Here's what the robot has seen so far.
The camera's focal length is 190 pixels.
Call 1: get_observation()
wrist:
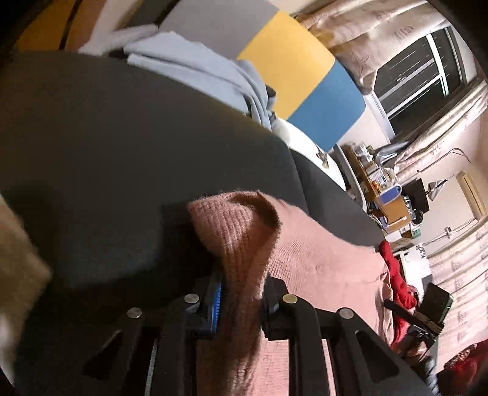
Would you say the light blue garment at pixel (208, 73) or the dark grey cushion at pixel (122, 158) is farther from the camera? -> light blue garment
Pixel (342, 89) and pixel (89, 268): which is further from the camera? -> pixel (342, 89)
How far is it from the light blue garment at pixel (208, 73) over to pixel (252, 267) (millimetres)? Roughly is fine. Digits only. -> 570
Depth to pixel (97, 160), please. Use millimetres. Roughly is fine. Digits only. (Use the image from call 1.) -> 124
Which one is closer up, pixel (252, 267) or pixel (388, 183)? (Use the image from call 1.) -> pixel (252, 267)
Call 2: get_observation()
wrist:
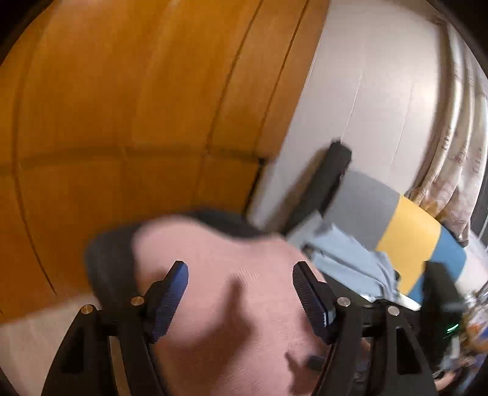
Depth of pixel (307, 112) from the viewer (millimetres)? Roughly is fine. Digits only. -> 1198
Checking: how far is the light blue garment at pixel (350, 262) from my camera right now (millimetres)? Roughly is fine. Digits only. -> 678
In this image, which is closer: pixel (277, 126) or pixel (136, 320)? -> pixel (136, 320)
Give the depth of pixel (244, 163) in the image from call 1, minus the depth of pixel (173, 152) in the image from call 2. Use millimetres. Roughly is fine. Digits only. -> -343
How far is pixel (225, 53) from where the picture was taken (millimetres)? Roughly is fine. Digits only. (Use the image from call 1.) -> 557
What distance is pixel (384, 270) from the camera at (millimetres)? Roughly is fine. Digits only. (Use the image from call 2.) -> 635
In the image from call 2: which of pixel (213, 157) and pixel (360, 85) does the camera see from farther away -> pixel (360, 85)
